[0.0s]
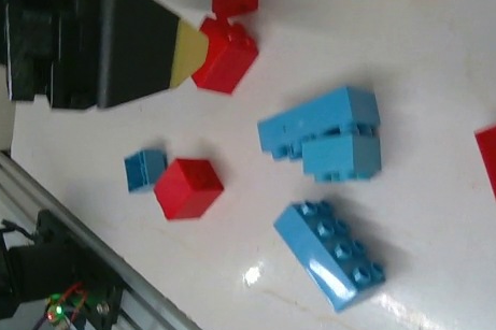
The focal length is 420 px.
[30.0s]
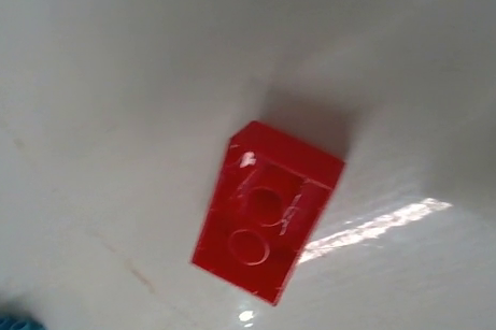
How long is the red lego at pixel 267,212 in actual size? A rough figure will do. 5 cm end to end.
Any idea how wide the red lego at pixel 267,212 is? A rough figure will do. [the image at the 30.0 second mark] 3 cm or so.
